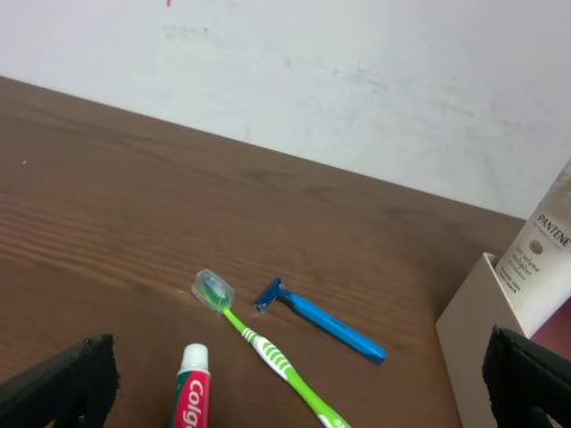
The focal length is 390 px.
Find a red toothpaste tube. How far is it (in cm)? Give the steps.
Position in the image: (193, 378)
Endpoints: (177, 385), (209, 386)
Span in the image = sqrt((209 - 177)**2 + (386 - 385)**2) = 32 px
Physical span ~ 1.9 cm
Distance from the camera = focal length * physical span / span in the image = 390 * 1.9 / 32 = 23.2 cm
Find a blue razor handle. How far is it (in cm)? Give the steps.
Position in the image: (305, 308)
Endpoints: (281, 293), (384, 358)
Span in the image = sqrt((384 - 281)**2 + (358 - 293)**2) = 122 px
Physical span ~ 9.9 cm
Distance from the camera = focal length * physical span / span in the image = 390 * 9.9 / 122 = 31.6 cm
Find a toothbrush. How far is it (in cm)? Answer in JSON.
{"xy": [212, 290], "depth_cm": 31.5}
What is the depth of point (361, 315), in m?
0.358
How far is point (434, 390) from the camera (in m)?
0.309
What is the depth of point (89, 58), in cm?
55.9
